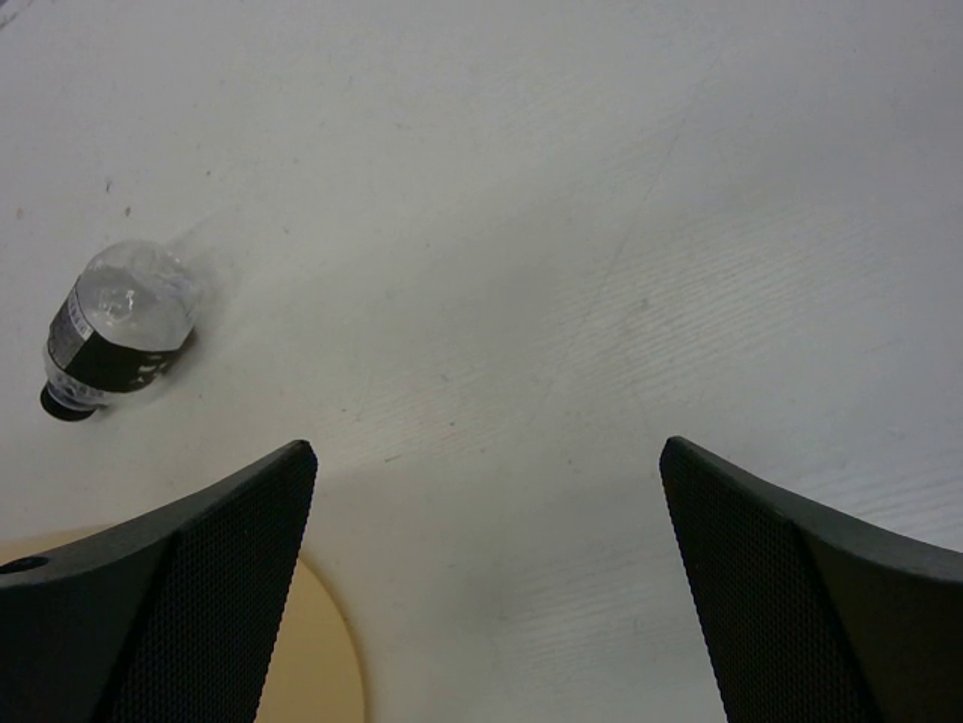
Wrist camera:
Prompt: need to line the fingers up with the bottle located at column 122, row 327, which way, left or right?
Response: left

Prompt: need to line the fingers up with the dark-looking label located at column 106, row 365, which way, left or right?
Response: left

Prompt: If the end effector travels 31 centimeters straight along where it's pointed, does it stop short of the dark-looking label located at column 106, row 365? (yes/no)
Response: no

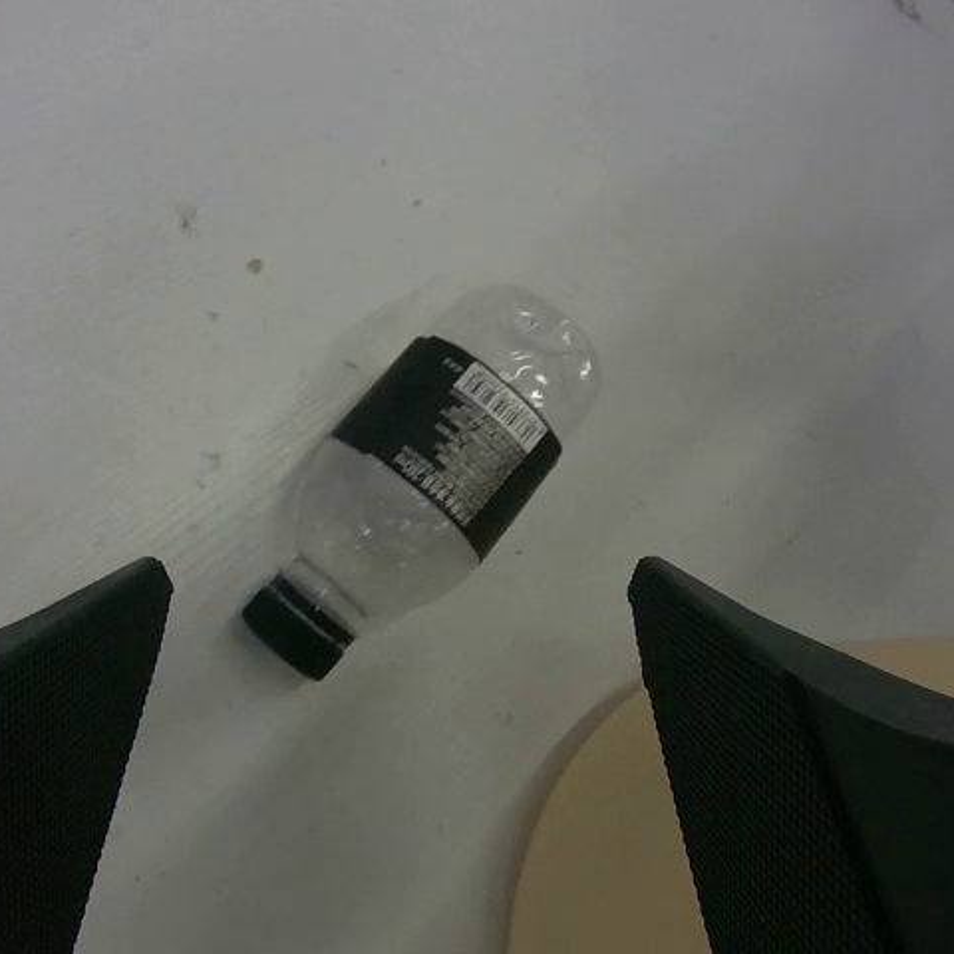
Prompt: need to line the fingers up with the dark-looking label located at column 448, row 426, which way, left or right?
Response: right

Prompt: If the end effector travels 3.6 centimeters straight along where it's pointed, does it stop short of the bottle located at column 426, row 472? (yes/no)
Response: yes

